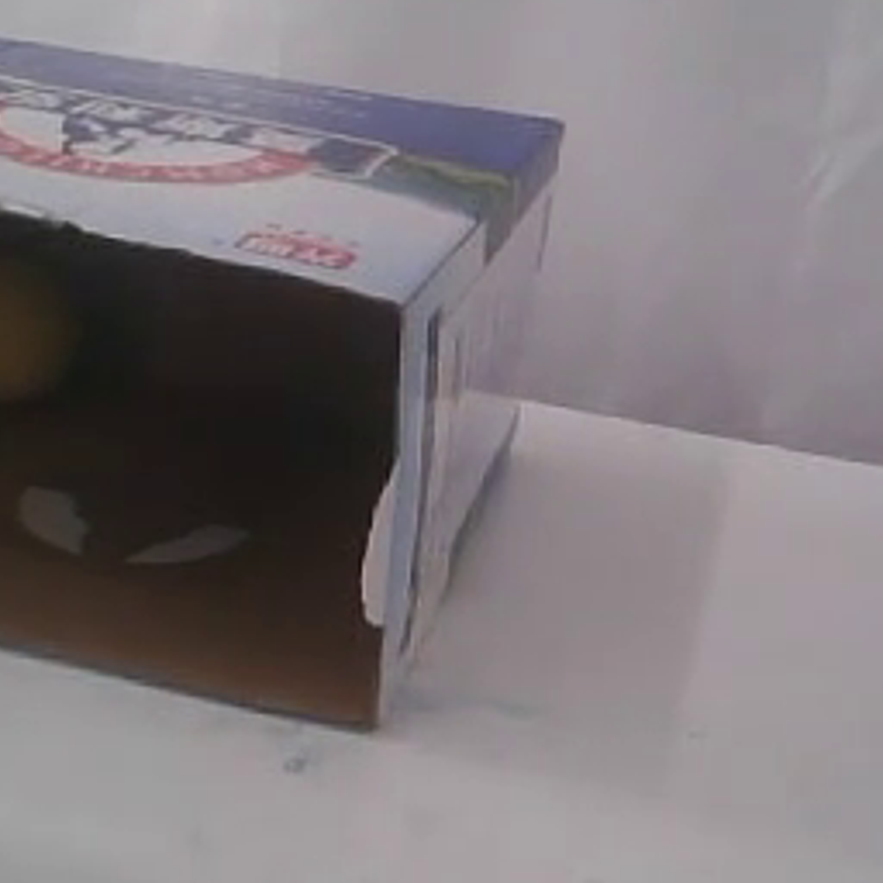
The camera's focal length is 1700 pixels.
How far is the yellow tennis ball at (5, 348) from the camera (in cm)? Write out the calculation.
True span ≈ 5.5 cm
Edges: (5, 260), (5, 401)
Apparent span = 401 − 260 = 141 px
Depth = focal length × true span ÷ apparent span = 1700 × 5.5 ÷ 141 = 66.3 cm
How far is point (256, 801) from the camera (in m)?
0.459
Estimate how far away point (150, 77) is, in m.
0.632
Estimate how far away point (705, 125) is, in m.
0.721
